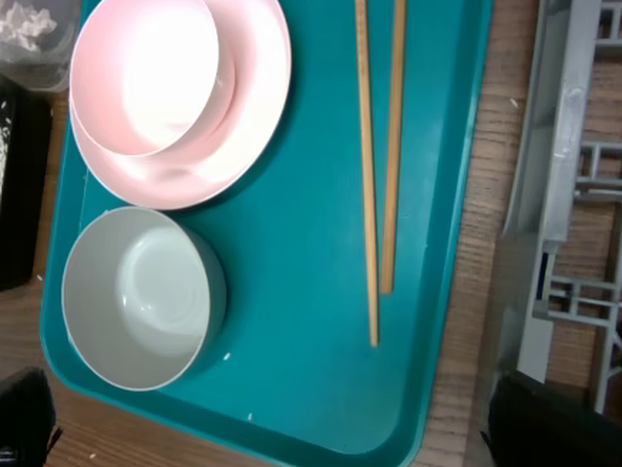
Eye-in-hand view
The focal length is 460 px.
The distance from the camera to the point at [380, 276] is 0.29m.
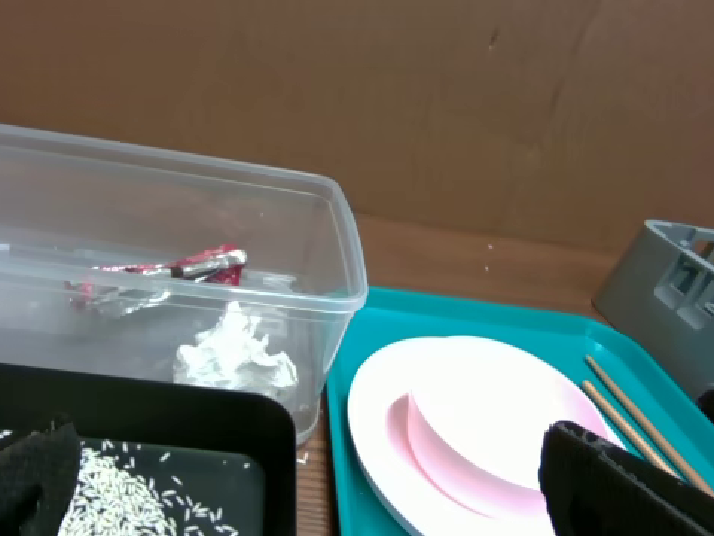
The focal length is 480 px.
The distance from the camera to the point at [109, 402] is 0.25m.
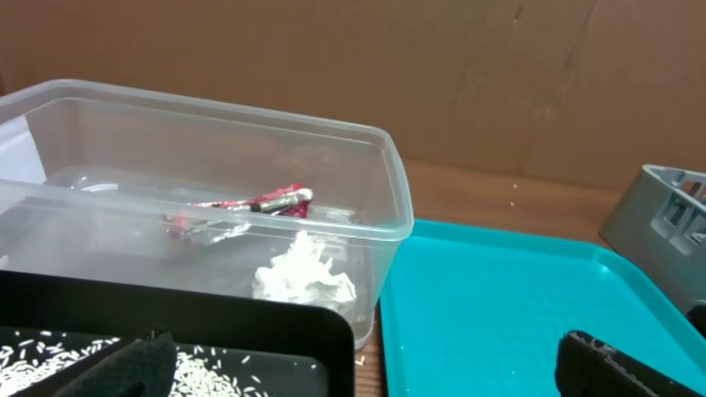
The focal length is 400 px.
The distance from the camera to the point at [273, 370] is 0.27m.
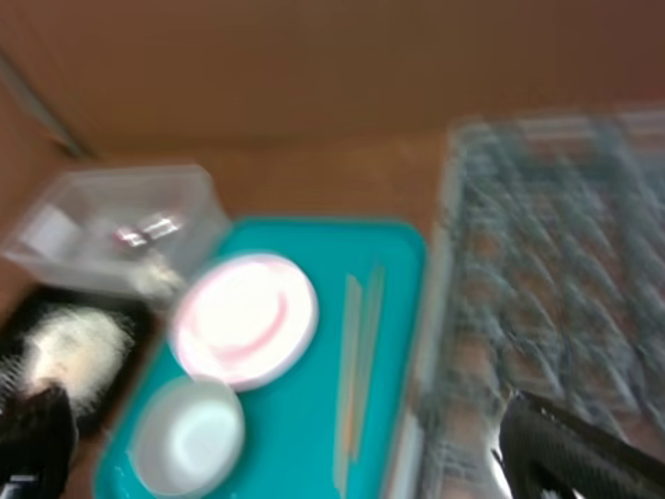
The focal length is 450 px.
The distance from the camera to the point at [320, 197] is 0.69m.
